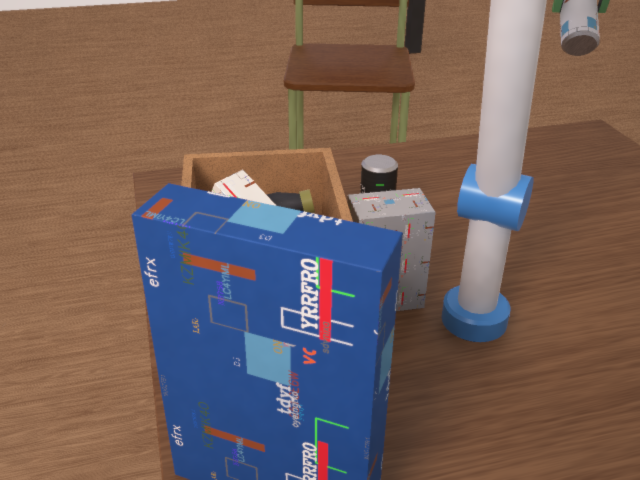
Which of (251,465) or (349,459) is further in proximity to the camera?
(251,465)

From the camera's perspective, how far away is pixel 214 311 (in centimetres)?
55.4

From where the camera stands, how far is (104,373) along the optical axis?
1790mm

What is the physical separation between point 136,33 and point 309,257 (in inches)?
160.89

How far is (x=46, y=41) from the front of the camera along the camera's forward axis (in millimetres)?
4063

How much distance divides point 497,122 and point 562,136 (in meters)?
0.760

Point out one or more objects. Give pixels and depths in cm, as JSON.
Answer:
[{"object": "box", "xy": [268, 336], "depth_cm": 54.6}]

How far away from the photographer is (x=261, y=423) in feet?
1.992

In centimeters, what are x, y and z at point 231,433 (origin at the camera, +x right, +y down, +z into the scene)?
(-8.1, 17.8, 63.1)

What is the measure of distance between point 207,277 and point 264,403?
0.428 feet

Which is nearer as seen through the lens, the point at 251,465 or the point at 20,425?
the point at 251,465

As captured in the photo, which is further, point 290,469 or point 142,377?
point 142,377

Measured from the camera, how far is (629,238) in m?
1.079

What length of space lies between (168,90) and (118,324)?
179.0 centimetres

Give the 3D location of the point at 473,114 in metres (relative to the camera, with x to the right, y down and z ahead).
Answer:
(0.718, -0.587, 3.217)

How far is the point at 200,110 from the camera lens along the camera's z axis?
322.9cm

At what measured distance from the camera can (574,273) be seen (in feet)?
3.282

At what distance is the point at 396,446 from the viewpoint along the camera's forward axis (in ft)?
2.416
